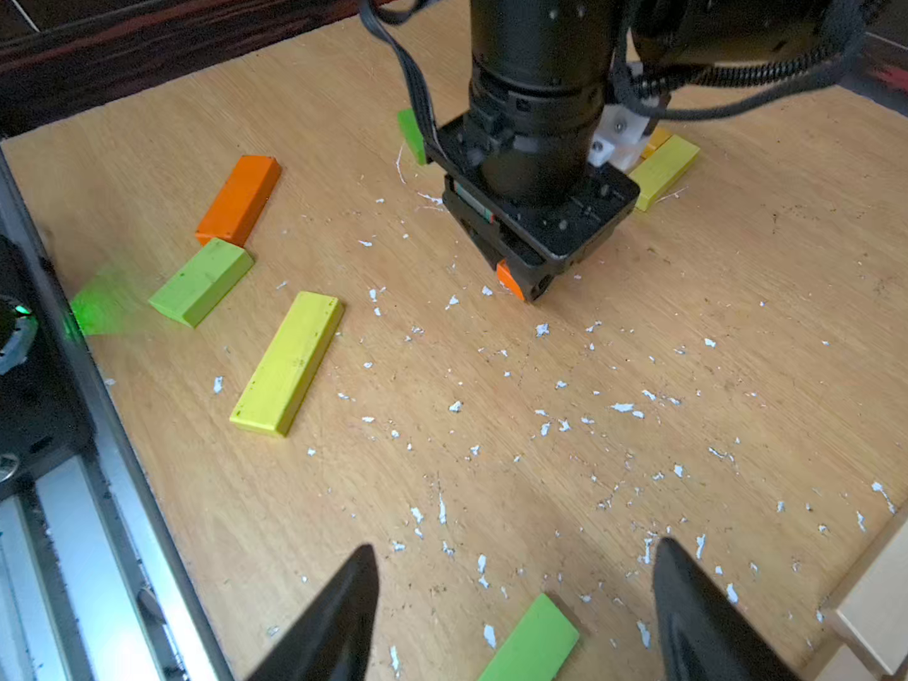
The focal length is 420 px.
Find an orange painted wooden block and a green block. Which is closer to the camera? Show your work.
Orange painted wooden block: at (235, 210), depth ≈ 33.0 cm
Green block: at (184, 300), depth ≈ 28.7 cm
Depths: 28.7 < 33.0
Closer: green block
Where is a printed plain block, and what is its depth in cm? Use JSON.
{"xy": [896, 587], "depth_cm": 21.1}
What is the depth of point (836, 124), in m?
0.441
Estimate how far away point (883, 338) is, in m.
0.304
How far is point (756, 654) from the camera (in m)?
0.064
